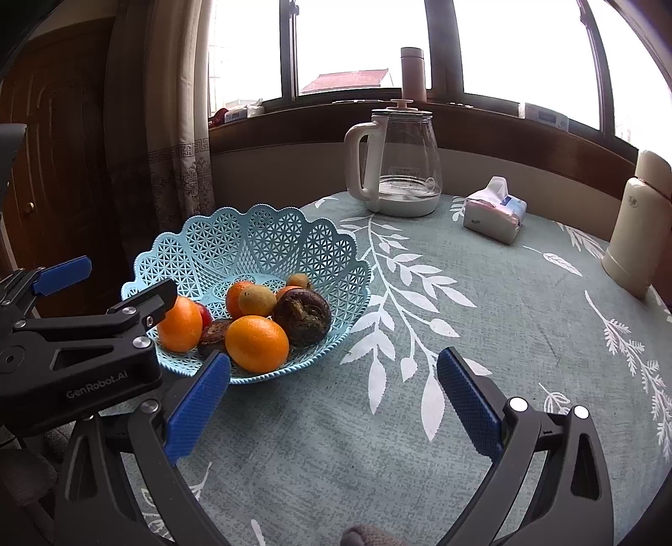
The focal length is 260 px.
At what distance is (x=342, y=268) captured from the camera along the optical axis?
0.810 ft

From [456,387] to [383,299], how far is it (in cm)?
16.7

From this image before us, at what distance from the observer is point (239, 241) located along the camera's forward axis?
0.932 ft

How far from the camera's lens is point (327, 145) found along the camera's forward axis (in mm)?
665

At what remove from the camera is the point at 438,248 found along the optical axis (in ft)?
1.053

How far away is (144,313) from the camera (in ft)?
0.326

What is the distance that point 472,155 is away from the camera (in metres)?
0.509

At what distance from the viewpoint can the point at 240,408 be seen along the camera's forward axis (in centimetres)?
15.3

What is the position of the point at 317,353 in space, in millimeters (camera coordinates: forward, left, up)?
(164, 10, -50)

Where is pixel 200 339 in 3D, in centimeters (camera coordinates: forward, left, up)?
(17.3, 10.1, -4.7)

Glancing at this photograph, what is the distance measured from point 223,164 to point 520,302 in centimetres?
100.3

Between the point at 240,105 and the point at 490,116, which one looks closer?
the point at 490,116

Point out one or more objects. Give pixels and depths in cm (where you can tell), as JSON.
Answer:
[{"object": "cream flask", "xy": [639, 235]}, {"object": "glass kettle", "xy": [397, 164]}, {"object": "light blue lattice basket", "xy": [269, 240], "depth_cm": 29.0}, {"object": "tissue pack", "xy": [496, 214], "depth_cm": 33.4}, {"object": "small yellow-green fruit", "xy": [257, 300], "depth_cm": 17.7}, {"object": "leaf-print tablecloth", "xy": [483, 336], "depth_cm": 20.0}]

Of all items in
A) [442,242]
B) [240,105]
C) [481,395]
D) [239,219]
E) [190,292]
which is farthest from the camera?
[240,105]

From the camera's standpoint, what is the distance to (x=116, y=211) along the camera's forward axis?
3.337 ft

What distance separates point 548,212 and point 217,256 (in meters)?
0.709

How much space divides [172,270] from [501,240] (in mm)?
446

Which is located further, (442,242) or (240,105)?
(240,105)
